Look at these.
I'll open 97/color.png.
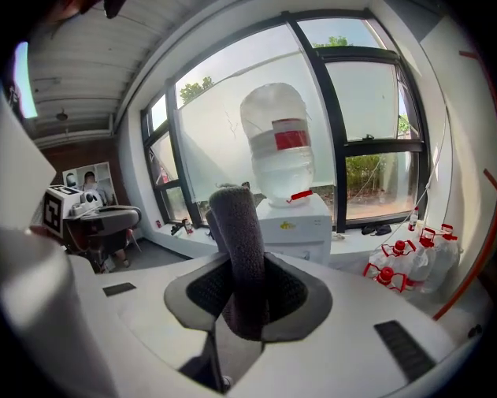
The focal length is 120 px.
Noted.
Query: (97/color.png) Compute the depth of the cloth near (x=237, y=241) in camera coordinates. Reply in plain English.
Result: 86 mm from the camera.
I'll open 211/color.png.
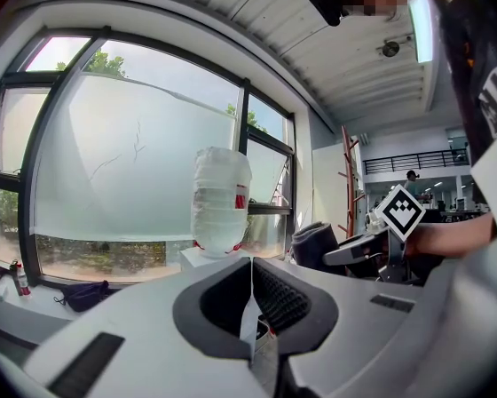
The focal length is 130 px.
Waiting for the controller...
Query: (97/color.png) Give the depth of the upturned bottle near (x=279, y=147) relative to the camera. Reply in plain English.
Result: The depth is 370 mm.
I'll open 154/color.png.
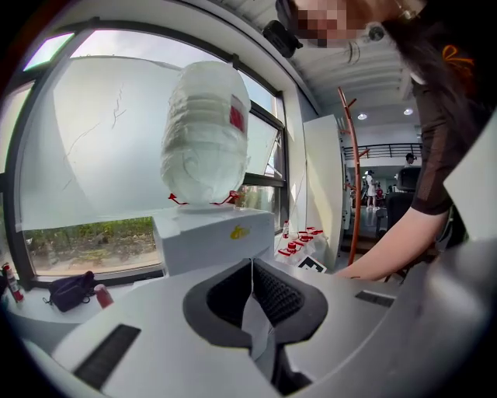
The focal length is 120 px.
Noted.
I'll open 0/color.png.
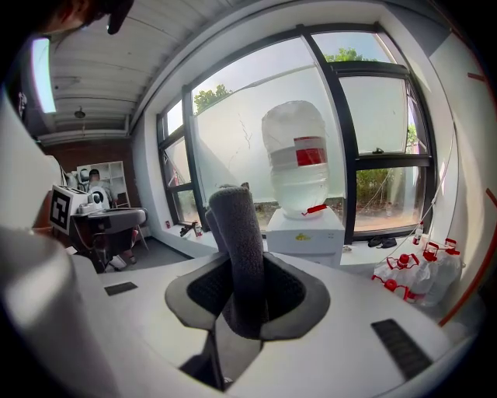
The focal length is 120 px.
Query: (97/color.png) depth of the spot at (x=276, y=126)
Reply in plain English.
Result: That's 351 mm.
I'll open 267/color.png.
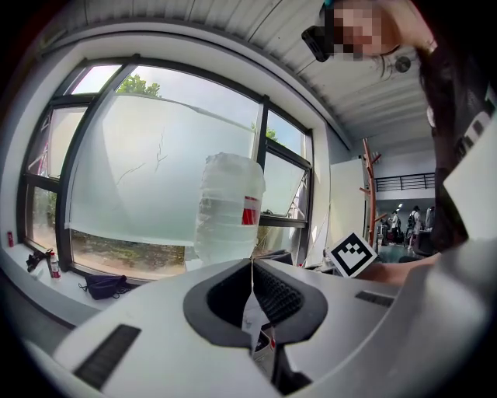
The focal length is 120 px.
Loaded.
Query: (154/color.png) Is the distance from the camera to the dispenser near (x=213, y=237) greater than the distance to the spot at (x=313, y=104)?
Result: no
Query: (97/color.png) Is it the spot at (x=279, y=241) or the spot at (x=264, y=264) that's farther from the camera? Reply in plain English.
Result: That would be the spot at (x=279, y=241).
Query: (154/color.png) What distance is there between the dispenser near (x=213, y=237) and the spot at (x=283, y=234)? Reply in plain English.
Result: My estimate is 1179 mm.
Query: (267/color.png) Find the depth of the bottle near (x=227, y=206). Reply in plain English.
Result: That's 382 mm.
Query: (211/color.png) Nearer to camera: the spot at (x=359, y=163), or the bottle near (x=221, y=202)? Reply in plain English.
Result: I'd say the bottle near (x=221, y=202).
